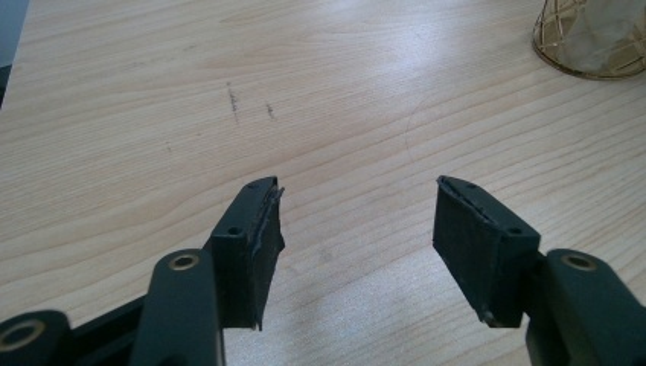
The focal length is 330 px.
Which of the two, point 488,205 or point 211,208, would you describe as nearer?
point 488,205

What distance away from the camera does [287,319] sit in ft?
0.450

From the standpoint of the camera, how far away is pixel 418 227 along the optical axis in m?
0.156

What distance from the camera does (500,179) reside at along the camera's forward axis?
0.549 ft

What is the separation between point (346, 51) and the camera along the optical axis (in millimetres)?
236

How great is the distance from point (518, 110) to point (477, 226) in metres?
0.148

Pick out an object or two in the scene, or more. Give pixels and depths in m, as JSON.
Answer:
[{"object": "cup", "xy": [590, 38], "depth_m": 0.186}]

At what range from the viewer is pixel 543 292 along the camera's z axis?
2.59 inches

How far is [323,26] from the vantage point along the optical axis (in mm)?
255

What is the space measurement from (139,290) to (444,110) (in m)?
0.186

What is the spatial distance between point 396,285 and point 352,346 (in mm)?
31

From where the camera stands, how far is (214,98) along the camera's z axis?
0.217m

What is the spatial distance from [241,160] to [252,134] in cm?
1.9

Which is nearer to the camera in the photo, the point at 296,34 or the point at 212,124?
the point at 212,124

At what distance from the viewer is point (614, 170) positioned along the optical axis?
0.165 metres

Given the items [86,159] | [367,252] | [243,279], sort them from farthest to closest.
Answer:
[86,159]
[367,252]
[243,279]

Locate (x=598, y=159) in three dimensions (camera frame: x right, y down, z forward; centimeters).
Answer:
(14.2, -1.2, 17.0)

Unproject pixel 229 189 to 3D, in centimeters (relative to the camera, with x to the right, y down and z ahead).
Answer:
(-5.0, 0.4, 17.6)
